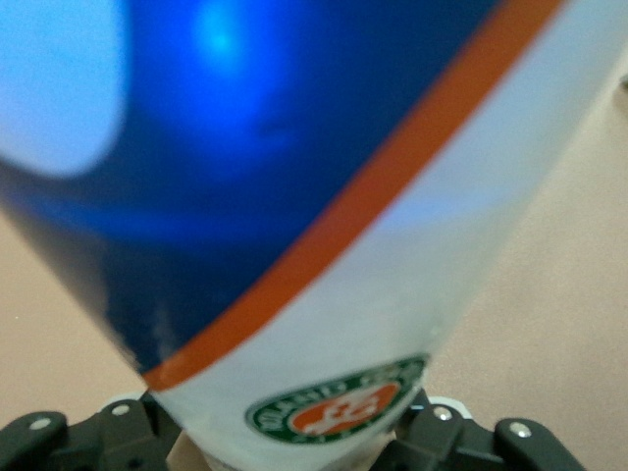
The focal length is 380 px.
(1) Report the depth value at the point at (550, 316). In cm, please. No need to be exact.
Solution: About 20 cm from the camera.
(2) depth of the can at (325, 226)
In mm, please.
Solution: Depth: 129 mm.
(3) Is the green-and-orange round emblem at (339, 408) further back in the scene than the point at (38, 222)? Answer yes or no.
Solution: No.
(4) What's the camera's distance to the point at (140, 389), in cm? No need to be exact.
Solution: I'd estimate 17 cm.
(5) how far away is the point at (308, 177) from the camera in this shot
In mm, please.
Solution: That's 123 mm.
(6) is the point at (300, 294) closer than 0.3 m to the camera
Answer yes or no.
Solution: Yes.
